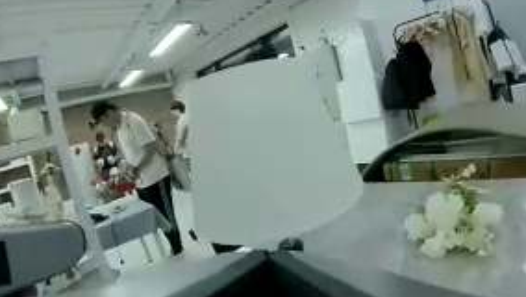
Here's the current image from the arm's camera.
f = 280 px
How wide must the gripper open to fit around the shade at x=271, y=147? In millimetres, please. approx. 175 millimetres
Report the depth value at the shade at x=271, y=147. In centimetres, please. approx. 26.8 centimetres
